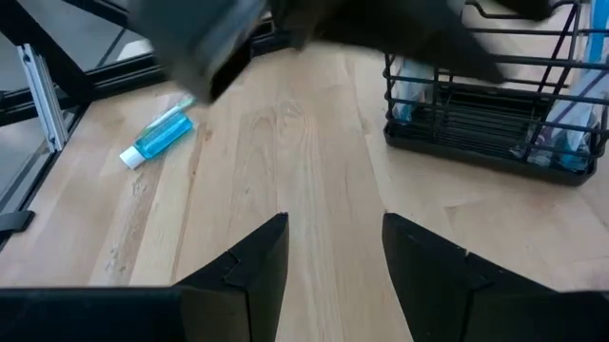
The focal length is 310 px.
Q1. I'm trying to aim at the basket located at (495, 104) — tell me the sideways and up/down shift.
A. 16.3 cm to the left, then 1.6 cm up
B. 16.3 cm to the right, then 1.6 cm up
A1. B.

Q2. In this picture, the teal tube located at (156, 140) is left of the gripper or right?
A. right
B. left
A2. B.

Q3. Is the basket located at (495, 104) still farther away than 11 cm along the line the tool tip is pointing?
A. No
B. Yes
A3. B.

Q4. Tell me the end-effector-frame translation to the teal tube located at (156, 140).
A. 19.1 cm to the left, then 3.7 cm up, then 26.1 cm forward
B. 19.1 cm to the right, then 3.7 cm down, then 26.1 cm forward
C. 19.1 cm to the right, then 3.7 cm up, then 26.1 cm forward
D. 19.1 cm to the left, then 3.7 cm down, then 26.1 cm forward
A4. D.

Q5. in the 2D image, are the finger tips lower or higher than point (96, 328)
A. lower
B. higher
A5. B.

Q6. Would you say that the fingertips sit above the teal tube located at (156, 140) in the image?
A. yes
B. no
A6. B.

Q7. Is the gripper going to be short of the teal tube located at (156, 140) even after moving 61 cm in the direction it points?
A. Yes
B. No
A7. B.

